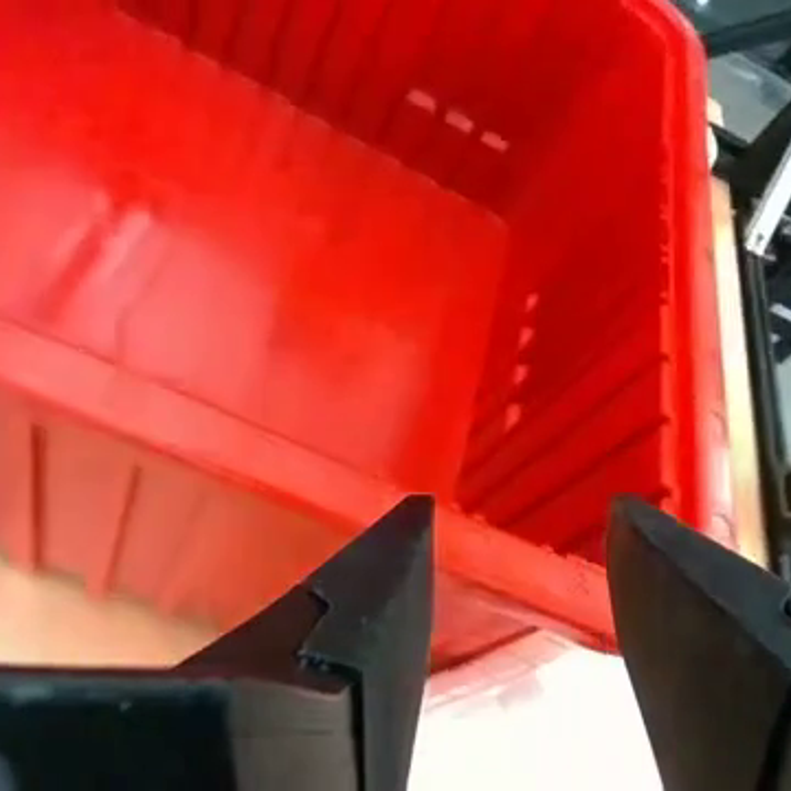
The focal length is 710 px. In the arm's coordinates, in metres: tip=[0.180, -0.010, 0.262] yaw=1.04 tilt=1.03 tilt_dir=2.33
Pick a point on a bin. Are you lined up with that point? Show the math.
Bin: at (207, 271)
Spot straight below the gripper: (203, 771)
Gap right in the image ≈ -0.050 m
Gap up in the image ≈ 0.278 m
Image right, in the arm's axes = (cos(yaw), sin(yaw)) = (cos(1.04), sin(1.04)) = (0.506, 0.862)
Image up, in the arm's axes = (-sin(yaw), cos(yaw)) = (-0.862, 0.506)
Move = gap right × image right + gap up × image up = -0.050 × (0.506, 0.862) + 0.278 × (-0.862, 0.506) = (-0.265, 0.098) m
Goal = tip + move = (0.180, -0.010) + (-0.265, 0.098) = (-0.085, 0.088) m
Distance to move = √((-0.265)² + 0.098²) = 0.283 m
Lined up (within 0.02 m)? 0.283 ≥ 0.02, so no
